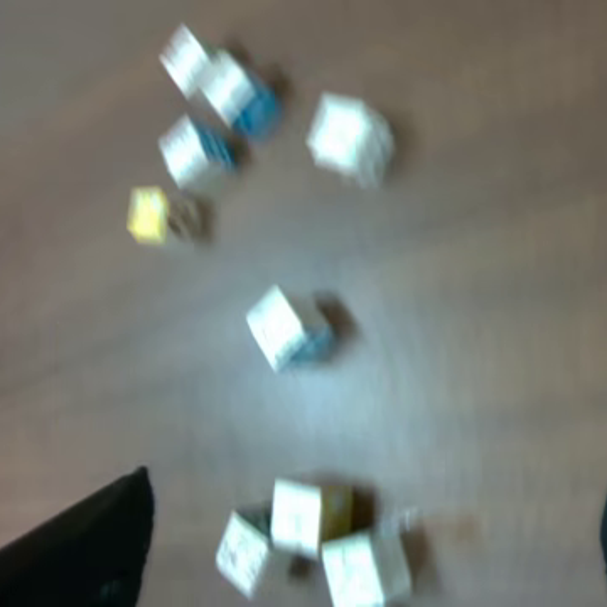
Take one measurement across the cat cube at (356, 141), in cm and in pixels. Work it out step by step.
Physical span: about 4.6 cm
Endpoints: (313, 124), (390, 155)
Apparent span = sqrt((390 - 313)^2 + (155 - 124)^2) = 83 px
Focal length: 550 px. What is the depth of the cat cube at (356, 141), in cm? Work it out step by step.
Distance = focal length * physical span / apparent span = 550 * 4.6 / 83 = 30.5 cm
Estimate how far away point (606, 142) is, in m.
0.255
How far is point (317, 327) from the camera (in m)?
0.300
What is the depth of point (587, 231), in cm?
25.4
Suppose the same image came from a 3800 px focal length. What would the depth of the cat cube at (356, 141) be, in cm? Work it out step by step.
Distance = focal length * physical span / apparent span = 3800 * 4.6 / 83 = 210.6 cm
